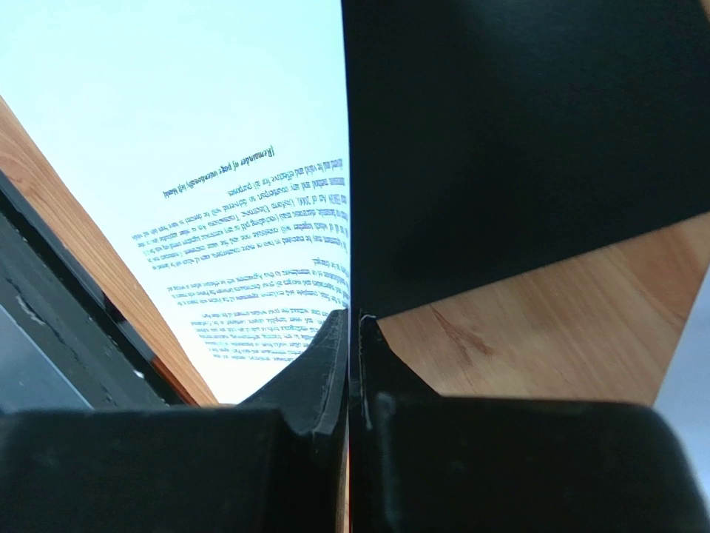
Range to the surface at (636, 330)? 12.8 cm.
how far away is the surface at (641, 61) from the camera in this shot 9.6 cm.
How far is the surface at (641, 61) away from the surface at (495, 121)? 3.2 cm.
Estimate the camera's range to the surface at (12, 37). 19.9 cm.
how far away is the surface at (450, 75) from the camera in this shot 11.6 cm.
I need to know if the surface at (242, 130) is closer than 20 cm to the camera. Yes.
